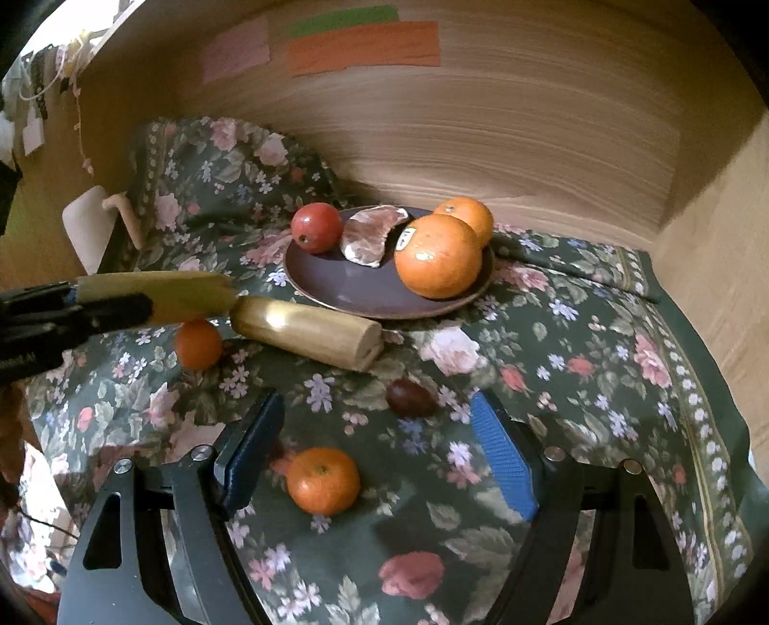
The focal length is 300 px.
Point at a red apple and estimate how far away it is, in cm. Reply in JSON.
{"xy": [316, 224], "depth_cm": 24.8}
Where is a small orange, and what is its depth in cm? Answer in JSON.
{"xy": [321, 478], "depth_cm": 11.2}
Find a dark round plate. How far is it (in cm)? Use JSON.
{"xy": [342, 285], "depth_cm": 24.9}
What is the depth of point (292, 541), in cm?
10.6
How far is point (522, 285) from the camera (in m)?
0.248
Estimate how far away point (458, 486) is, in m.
0.127
